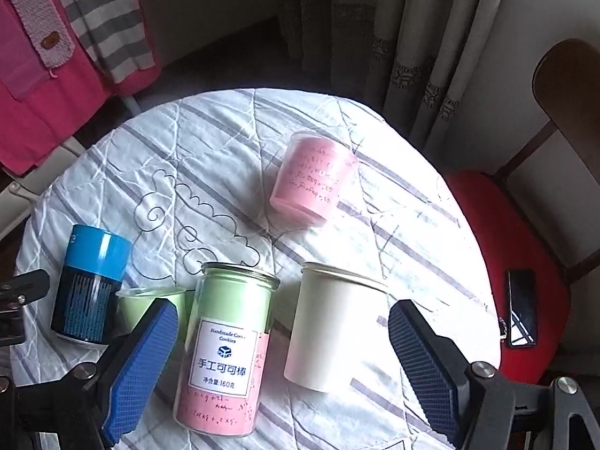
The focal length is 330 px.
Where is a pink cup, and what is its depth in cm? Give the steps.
Pixel: (314, 179)
Edge pixels: (280, 167), (340, 194)
Span in pixels = √((340 − 280)² + (194 − 167)²) = 66 px
True span ≈ 5.5 cm
Distance from the camera = focal length × true span ÷ span in pixels = 330 × 5.5 ÷ 66 = 27.5 cm
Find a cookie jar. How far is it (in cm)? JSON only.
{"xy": [228, 345], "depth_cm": 21.2}
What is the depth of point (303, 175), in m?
0.267
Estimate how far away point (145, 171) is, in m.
0.343
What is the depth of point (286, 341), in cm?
26.4
